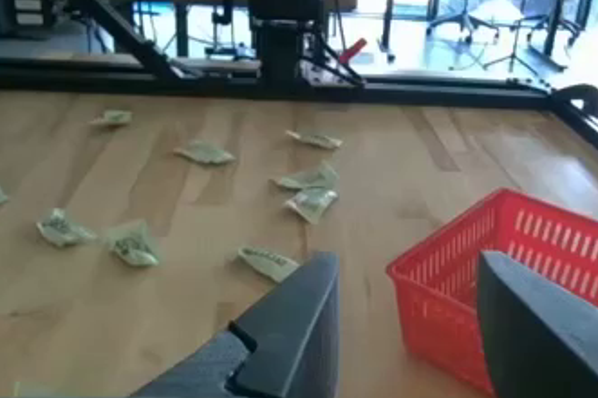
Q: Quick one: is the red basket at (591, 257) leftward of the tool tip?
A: nope
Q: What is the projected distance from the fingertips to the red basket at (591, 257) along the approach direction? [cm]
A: 26.0 cm
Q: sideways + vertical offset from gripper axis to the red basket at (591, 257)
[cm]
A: right: 14.2 cm / down: 13.2 cm
